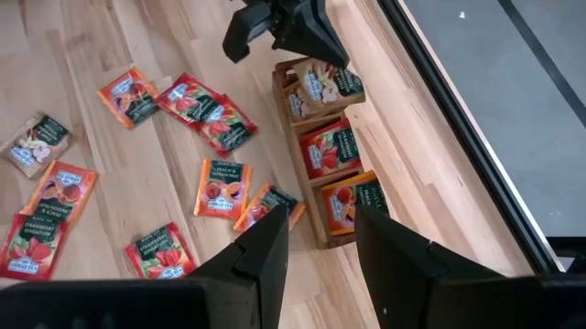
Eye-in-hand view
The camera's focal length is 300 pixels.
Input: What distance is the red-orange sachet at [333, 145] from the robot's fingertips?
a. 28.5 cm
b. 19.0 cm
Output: a. 28.5 cm
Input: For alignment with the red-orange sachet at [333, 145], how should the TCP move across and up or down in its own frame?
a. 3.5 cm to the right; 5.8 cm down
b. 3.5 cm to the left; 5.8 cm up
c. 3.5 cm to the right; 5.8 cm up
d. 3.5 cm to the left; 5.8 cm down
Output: a. 3.5 cm to the right; 5.8 cm down
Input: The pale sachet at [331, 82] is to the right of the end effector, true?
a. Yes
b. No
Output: a. Yes
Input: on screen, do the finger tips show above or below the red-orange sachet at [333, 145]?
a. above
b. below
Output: b. below
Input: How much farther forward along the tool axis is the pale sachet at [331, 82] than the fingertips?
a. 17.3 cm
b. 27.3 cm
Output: b. 27.3 cm
